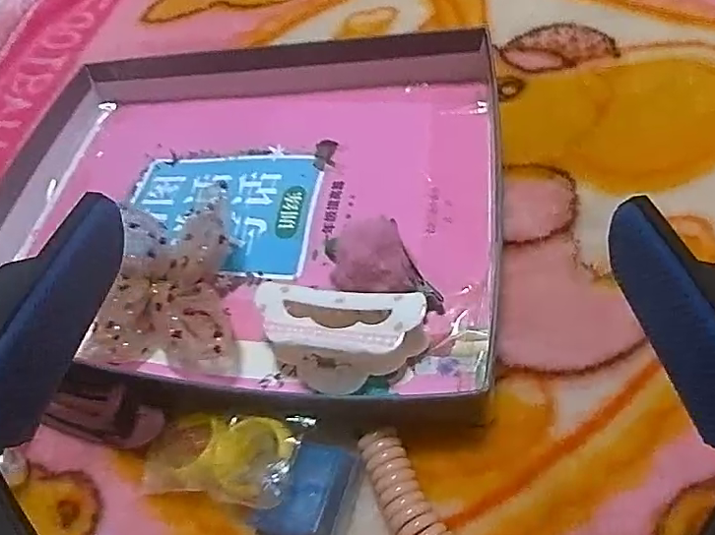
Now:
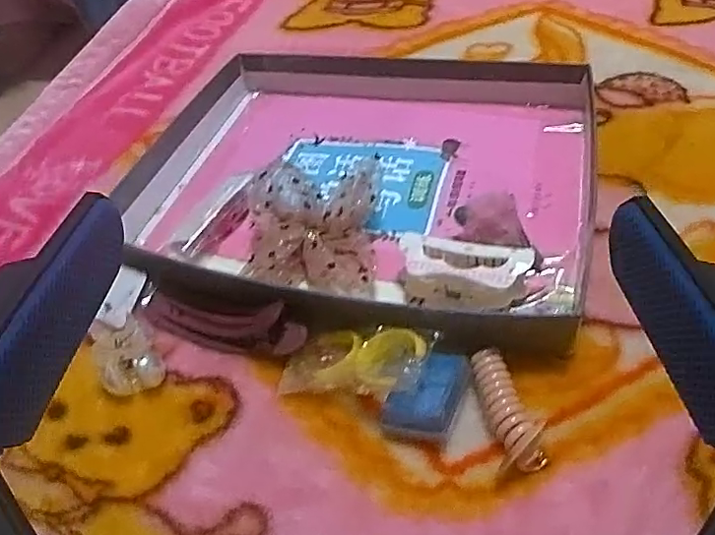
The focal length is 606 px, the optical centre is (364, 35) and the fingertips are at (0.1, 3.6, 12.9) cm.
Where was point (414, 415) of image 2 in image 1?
[287, 530]
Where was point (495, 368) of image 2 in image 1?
[390, 456]
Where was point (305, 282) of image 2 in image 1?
[156, 354]
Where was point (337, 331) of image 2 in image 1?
[198, 415]
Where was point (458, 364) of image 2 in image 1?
[340, 456]
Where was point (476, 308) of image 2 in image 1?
[354, 382]
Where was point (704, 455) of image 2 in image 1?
[674, 534]
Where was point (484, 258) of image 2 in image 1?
[361, 311]
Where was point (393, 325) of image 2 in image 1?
[251, 413]
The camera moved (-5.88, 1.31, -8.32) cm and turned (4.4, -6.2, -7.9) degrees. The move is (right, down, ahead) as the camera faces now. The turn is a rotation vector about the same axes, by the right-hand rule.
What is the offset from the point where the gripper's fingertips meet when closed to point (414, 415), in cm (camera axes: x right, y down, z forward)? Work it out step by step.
Match in image 1: (287, 530)
Lens distortion: too large to triangulate
Depth by eye ≈ 23.3 cm
Right of the camera ≈ 2.3 cm
Down from the camera ≈ 17.1 cm
Offset = (right, down, depth) − fingertips = (2.3, 17.1, 23.3) − (0.1, 3.6, 12.9) = (2.2, 13.5, 10.4) cm
Would the fingertips close on that exact spot? no
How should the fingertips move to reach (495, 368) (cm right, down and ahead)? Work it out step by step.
Match in image 1: (390, 456)
Lens distortion: too large to triangulate
Depth by eye ≈ 26.0 cm
Right of the camera ≈ 6.4 cm
Down from the camera ≈ 16.4 cm
Offset = (right, down, depth) − fingertips = (6.4, 16.4, 26.0) − (0.1, 3.6, 12.9) = (6.3, 12.8, 13.1) cm
Would the fingertips close on that exact spot? no
